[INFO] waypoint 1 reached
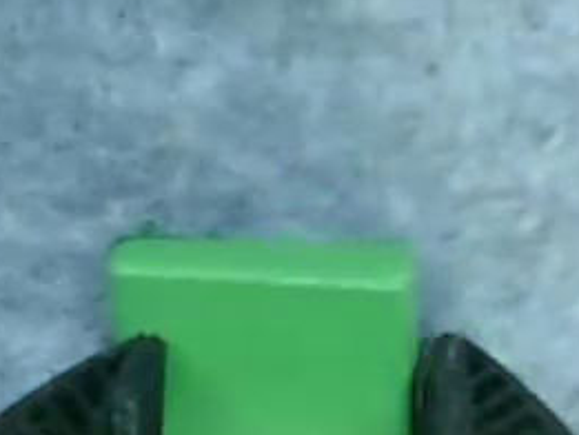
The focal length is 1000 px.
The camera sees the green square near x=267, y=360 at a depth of 0.117 m.
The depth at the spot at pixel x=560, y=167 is 0.117 m.
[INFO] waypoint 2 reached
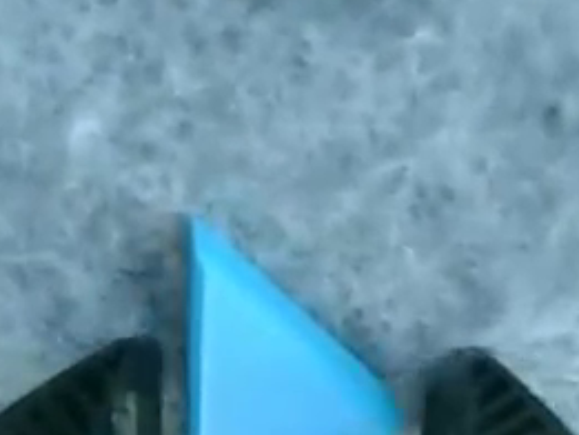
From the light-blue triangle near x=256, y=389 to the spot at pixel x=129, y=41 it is 0.039 m.
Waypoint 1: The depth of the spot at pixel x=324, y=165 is 0.117 m.
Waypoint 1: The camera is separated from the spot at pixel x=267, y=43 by 0.111 m.
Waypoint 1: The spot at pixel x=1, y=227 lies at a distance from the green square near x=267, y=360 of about 0.036 m.
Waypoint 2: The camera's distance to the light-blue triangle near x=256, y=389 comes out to 0.108 m.
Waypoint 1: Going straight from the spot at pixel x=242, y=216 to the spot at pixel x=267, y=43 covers 0.021 m.
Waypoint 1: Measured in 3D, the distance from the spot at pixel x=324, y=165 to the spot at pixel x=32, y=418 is 0.043 m.
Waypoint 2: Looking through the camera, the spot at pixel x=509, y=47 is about 0.102 m away.
